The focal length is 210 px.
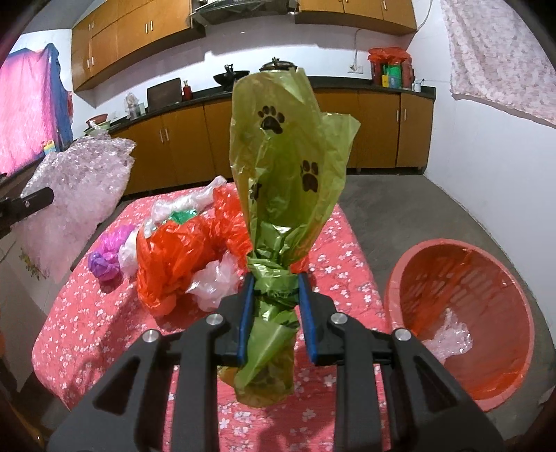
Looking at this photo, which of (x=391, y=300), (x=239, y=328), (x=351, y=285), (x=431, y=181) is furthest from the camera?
(x=431, y=181)

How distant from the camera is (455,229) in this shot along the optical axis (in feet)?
3.290

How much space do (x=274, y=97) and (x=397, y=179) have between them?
186.1 centimetres

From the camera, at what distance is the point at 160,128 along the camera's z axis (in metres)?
1.433

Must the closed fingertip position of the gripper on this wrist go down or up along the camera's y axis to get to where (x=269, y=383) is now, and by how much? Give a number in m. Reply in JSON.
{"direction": "down", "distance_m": 0.037}

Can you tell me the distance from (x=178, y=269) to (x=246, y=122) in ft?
0.511

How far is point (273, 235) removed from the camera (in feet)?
0.375

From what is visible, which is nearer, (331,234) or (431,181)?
(331,234)

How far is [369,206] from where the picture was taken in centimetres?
130.9

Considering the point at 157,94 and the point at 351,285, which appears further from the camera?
the point at 157,94

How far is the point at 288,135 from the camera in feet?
0.297

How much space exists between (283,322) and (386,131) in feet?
5.938

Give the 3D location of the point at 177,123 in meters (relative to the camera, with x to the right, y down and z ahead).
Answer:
(-0.797, -0.823, 1.425)

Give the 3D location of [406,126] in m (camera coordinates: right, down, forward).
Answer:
(1.079, -0.833, 1.400)

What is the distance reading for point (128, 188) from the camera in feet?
5.694

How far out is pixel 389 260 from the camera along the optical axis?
91.6 centimetres

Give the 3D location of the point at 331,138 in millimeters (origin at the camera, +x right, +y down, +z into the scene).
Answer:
(23, -38, 84)

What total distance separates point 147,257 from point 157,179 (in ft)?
6.139

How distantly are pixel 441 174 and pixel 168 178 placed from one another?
2.401 m

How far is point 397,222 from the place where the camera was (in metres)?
1.141

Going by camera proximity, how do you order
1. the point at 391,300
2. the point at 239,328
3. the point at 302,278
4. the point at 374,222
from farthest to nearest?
the point at 374,222 > the point at 391,300 > the point at 302,278 > the point at 239,328

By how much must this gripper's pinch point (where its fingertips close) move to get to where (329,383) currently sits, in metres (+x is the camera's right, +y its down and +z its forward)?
(0.045, 0.101, 0.017)

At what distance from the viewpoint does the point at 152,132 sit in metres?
1.446

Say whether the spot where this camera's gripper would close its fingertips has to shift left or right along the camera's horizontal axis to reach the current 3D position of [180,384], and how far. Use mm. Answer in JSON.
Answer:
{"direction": "left", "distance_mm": 29}

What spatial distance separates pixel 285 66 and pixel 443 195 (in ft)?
5.365

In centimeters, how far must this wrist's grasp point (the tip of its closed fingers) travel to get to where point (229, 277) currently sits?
11.0
